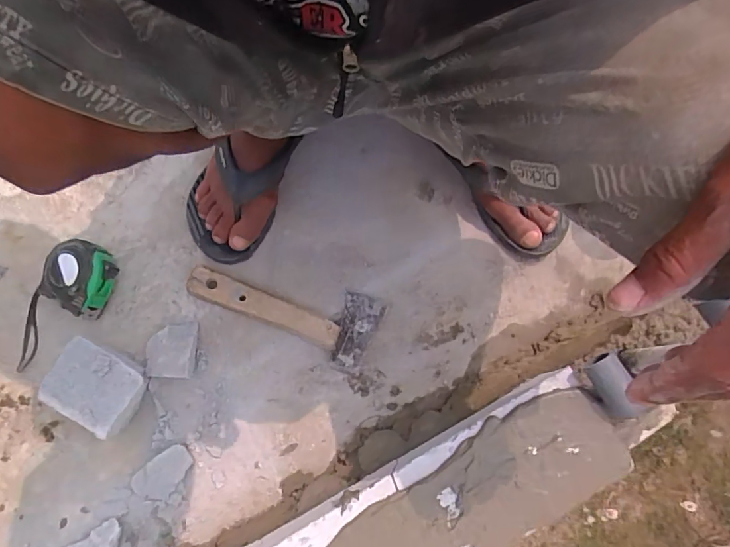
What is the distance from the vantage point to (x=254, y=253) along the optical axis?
0.596 meters

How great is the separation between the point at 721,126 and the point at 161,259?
1.835 ft

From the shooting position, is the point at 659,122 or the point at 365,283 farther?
the point at 365,283

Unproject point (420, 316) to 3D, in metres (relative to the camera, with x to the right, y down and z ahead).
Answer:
(0.067, 0.052, 0.578)

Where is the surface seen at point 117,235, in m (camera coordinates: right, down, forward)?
(-0.314, -0.048, 0.591)

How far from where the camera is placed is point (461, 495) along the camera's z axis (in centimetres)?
39.6

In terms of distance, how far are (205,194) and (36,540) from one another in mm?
426

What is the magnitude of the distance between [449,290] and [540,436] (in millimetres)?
216

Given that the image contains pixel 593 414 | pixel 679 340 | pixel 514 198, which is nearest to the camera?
pixel 514 198

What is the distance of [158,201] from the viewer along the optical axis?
60.3 centimetres

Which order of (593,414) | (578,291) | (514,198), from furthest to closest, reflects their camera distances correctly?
(578,291) → (593,414) → (514,198)

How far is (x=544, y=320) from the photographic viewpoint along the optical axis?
1.897 feet

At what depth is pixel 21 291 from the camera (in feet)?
1.861

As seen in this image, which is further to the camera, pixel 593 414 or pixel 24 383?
pixel 24 383

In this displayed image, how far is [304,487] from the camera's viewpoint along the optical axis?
509 mm

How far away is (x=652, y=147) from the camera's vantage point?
8.51 inches

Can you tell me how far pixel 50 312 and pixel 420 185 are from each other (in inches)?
19.06

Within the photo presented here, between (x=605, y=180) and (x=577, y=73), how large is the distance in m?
0.057

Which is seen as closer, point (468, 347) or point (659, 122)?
point (659, 122)

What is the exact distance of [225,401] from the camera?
540mm

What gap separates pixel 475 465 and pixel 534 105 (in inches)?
11.36

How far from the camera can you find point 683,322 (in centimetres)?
52.5

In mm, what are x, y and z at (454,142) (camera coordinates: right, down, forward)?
(70, -104, 379)
